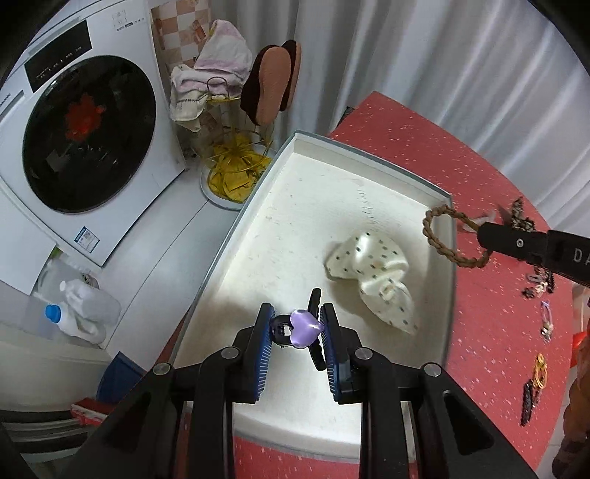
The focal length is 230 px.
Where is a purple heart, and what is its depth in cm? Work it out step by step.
Pixel: (308, 328)
Edge pixels: (289, 318), (314, 340)
Span in the image = sqrt((314 - 289)^2 + (340 - 318)^2) = 33 px
Physical span: about 1.6 cm
Distance from the camera = focal length * physical span / span in the image = 230 * 1.6 / 33 = 11.2 cm
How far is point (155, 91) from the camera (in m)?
0.496
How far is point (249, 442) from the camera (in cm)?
13.7
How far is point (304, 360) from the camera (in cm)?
16.9
